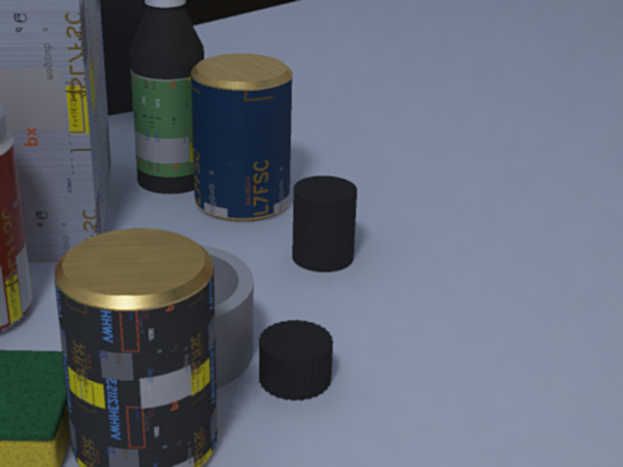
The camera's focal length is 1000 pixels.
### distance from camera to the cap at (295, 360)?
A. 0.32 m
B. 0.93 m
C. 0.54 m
C

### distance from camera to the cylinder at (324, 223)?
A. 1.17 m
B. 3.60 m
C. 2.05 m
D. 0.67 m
D

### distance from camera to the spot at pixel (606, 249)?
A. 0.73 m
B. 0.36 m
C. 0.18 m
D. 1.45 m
A

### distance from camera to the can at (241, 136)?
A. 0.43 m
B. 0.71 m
B

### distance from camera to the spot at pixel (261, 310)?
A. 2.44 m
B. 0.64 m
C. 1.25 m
B

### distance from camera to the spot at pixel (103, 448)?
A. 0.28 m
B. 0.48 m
B

